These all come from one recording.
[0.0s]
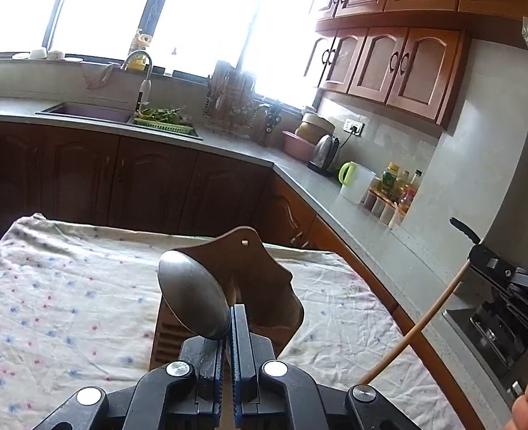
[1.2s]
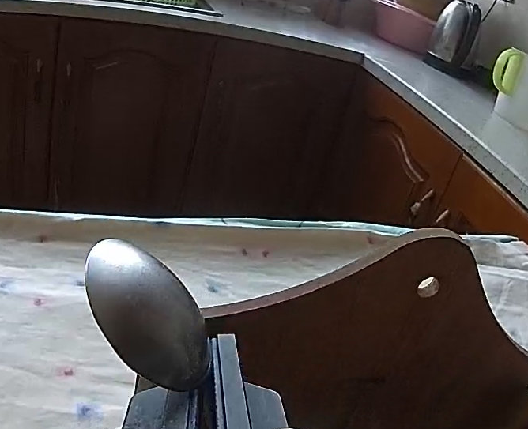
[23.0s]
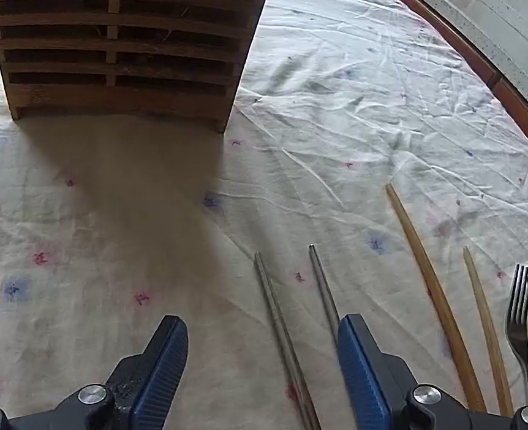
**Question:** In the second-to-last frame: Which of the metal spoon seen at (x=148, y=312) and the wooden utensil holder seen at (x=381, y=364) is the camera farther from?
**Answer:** The wooden utensil holder

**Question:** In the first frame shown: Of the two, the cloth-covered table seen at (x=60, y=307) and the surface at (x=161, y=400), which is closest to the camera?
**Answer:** The surface at (x=161, y=400)

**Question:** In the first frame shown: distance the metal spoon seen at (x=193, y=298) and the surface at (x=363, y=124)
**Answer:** Roughly 176.0 centimetres

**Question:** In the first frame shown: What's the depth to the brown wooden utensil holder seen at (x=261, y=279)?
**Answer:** Roughly 32.2 centimetres

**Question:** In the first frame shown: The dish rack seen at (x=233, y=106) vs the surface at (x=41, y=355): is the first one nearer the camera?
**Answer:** No

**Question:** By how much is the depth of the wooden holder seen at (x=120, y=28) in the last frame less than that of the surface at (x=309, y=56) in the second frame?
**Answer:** 93.6 centimetres

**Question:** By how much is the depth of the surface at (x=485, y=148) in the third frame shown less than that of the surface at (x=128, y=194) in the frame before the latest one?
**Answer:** 87.9 centimetres

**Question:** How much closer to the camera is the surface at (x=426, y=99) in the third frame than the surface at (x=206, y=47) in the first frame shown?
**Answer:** 129.7 centimetres

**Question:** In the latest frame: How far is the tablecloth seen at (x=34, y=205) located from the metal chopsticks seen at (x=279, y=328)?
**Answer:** Roughly 13.3 centimetres

